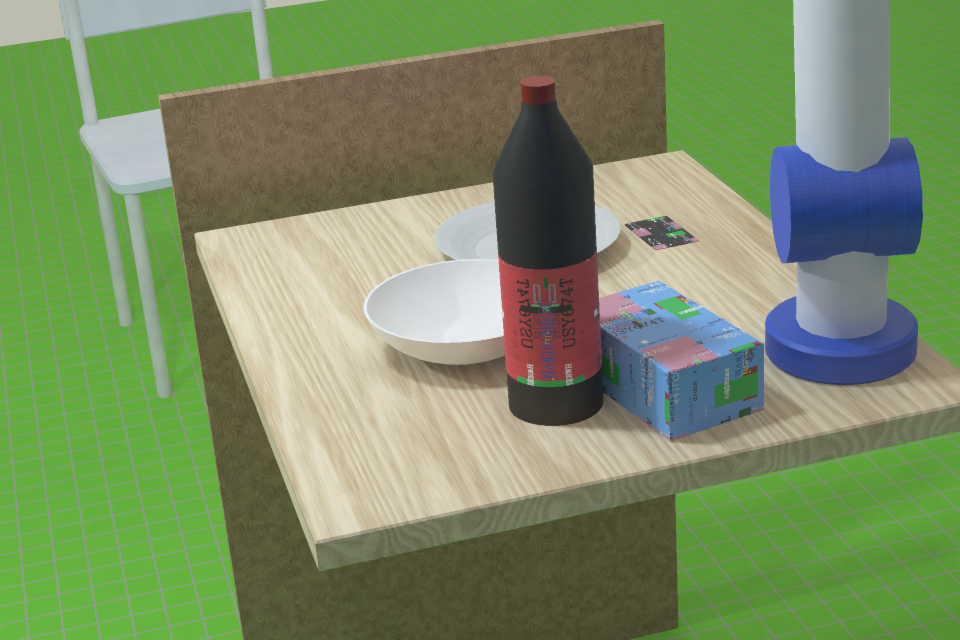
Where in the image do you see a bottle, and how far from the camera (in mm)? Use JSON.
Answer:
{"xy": [548, 265], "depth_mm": 1483}

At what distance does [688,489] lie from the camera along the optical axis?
1.489 metres

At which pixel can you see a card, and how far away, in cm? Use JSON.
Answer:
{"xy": [661, 232], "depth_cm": 194.0}

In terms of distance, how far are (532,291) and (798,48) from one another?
0.325 m

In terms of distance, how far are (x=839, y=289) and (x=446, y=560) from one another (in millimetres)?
1005

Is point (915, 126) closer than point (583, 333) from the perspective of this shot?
No

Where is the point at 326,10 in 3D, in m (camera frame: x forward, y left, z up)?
(6.025, 0.540, 1.089)

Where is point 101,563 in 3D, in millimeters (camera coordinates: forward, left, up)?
(2872, 635, -408)

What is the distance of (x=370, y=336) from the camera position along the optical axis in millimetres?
1748

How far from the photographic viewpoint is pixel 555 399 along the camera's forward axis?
1540mm

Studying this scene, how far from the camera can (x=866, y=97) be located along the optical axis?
1512 millimetres

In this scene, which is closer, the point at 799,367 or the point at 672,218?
the point at 799,367

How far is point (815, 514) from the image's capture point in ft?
9.369

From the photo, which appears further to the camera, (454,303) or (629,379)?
(454,303)

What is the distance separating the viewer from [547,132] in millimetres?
1455

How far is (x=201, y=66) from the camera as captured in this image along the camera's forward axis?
5502 millimetres

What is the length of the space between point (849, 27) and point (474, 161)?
778mm

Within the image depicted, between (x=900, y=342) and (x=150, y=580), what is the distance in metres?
1.598

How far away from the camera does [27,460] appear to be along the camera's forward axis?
321.3 cm
